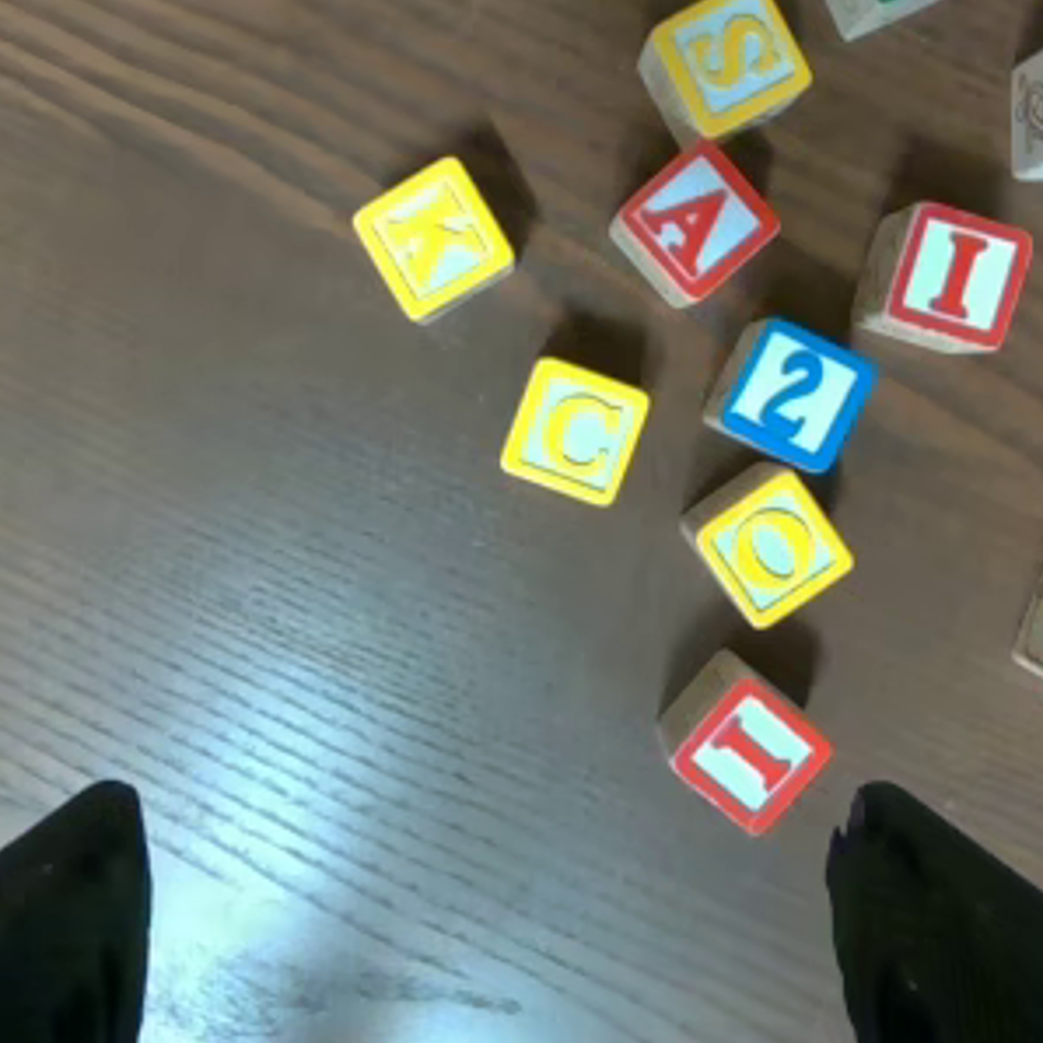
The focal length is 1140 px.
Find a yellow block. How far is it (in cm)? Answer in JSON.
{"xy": [428, 232], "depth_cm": 27.6}
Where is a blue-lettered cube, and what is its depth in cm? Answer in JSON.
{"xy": [796, 383], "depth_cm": 27.6}
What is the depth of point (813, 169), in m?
0.302
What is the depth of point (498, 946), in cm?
31.9
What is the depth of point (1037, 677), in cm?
31.0
